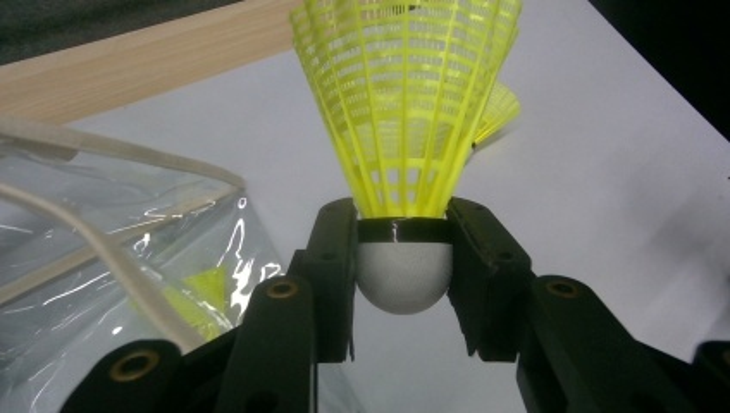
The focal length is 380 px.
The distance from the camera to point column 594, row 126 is 17.4 inches.
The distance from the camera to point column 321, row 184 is 13.6 inches.
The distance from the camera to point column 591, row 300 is 2.7 inches.
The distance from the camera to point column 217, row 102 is 13.9 inches.
